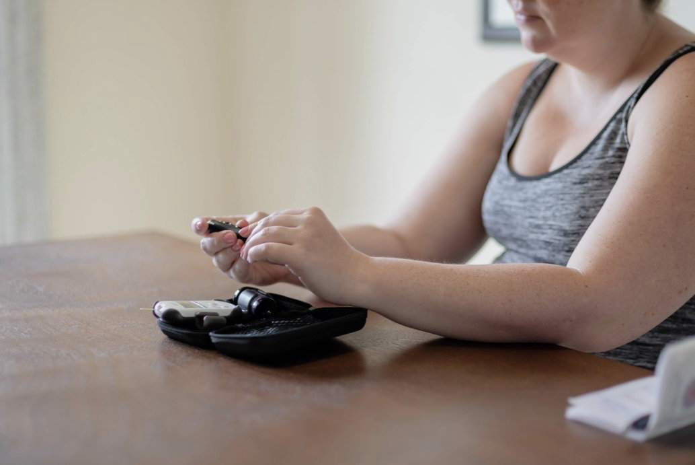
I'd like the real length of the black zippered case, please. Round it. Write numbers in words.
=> seven inches
